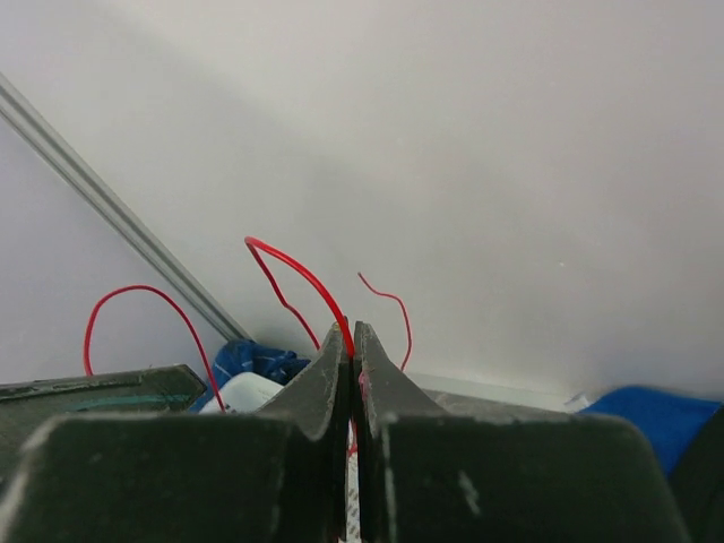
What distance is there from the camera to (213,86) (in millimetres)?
411

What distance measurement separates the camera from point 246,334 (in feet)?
2.76

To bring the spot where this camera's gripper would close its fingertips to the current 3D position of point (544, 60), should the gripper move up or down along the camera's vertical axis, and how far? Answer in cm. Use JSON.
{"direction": "up", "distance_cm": 15.1}

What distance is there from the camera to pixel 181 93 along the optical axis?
43.6 centimetres

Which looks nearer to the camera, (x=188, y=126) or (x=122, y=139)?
(x=188, y=126)

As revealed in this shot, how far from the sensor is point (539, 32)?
25.9 centimetres

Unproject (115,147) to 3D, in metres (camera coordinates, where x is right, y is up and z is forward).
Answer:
(-0.315, 0.161, 0.566)

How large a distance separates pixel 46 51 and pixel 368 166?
15.42 inches

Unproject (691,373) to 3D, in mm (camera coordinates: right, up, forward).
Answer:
(302, -92, 399)

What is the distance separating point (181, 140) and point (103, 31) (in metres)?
0.12

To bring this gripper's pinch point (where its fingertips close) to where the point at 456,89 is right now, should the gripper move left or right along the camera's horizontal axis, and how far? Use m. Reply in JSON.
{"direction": "right", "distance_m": 0.069}

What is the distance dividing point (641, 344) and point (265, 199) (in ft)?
1.34

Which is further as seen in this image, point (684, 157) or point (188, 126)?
point (188, 126)

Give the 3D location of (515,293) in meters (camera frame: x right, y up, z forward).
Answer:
(0.151, -0.020, 0.429)

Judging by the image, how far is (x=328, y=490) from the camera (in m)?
0.05

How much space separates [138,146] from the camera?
539mm

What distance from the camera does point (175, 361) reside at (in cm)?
76.0

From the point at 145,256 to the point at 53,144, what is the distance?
200 millimetres

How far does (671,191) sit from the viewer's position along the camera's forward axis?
290 mm

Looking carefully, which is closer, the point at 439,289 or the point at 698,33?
the point at 698,33

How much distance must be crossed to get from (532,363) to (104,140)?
0.59 m

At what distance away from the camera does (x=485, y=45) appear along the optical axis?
0.28m

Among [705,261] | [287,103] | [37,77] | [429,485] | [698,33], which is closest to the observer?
[429,485]

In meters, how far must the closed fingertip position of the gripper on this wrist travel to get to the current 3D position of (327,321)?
0.51

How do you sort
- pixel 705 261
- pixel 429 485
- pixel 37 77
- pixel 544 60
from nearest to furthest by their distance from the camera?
pixel 429 485 → pixel 544 60 → pixel 705 261 → pixel 37 77

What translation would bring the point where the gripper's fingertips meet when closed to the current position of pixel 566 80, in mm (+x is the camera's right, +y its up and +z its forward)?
(129, 139, 122)

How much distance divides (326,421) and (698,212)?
0.33 metres
